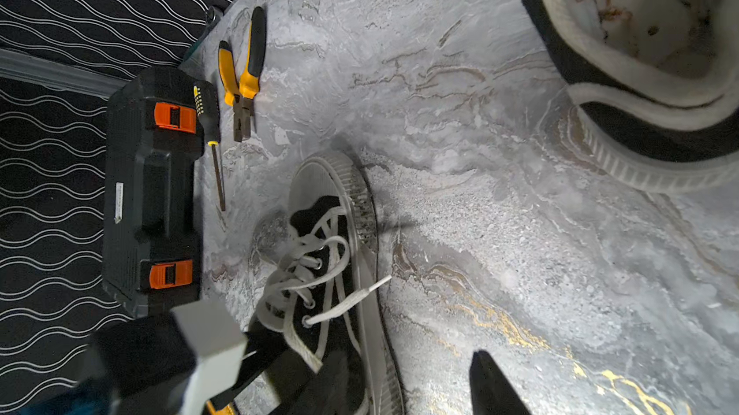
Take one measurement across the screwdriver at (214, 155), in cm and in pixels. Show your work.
Actual size: about 19.3 cm
Opposite edges: (203, 80), (223, 211)
Size in the image = sqrt((223 - 203)^2 + (211 - 80)^2) = 133 px
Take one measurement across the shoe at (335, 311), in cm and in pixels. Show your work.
Actual size: about 9.1 cm
Opposite edges: (258, 319), (378, 307)
Size in the image = sqrt((378 - 258)^2 + (319 - 307)^2) = 121 px
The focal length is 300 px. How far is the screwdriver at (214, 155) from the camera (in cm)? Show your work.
Depth = focal length * actual size / size in the image = 300 * 19.3 / 133 = 43.5 cm
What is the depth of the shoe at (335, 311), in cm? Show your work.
Depth = focal length * actual size / size in the image = 300 * 9.1 / 121 = 22.6 cm
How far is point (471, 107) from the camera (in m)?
0.22
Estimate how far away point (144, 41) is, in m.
0.55
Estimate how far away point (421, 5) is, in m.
0.25
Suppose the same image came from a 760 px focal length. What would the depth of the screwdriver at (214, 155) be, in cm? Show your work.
Depth = focal length * actual size / size in the image = 760 * 19.3 / 133 = 110.3 cm
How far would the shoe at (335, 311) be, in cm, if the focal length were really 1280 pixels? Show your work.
Depth = focal length * actual size / size in the image = 1280 * 9.1 / 121 = 96.3 cm
